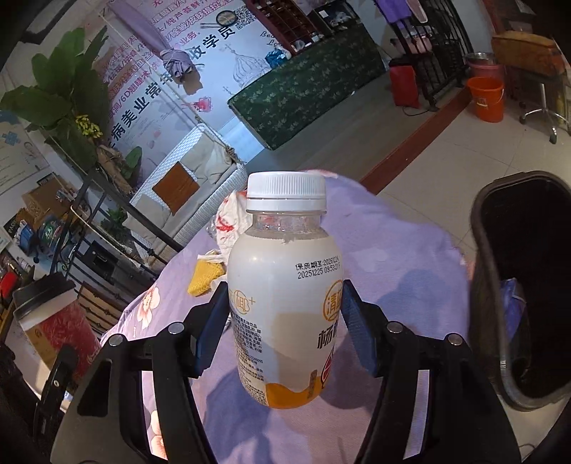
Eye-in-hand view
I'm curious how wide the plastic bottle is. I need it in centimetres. about 5.2 centimeters
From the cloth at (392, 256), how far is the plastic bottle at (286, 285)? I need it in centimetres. about 15.7 centimeters
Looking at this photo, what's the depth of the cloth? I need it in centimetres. about 20.0 centimeters
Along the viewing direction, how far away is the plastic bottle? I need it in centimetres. about 8.5 centimeters
